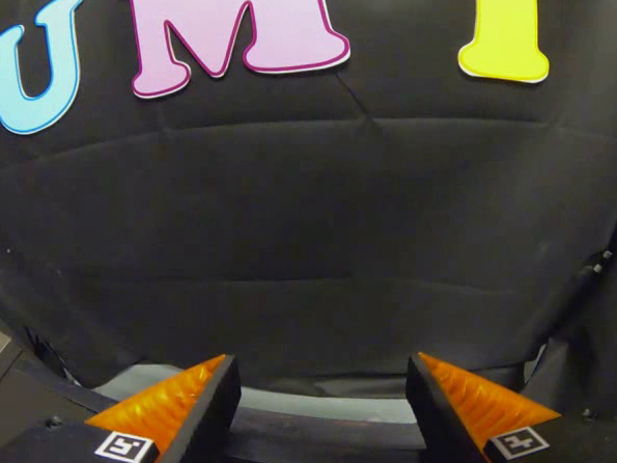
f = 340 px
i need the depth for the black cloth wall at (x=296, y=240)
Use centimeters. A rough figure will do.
62

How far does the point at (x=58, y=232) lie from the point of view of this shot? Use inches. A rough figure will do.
27

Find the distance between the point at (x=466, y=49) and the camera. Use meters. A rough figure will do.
0.40

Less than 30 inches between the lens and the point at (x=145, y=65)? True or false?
True.

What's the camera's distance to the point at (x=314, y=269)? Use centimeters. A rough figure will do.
65

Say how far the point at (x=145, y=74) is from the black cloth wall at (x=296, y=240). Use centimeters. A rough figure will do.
44

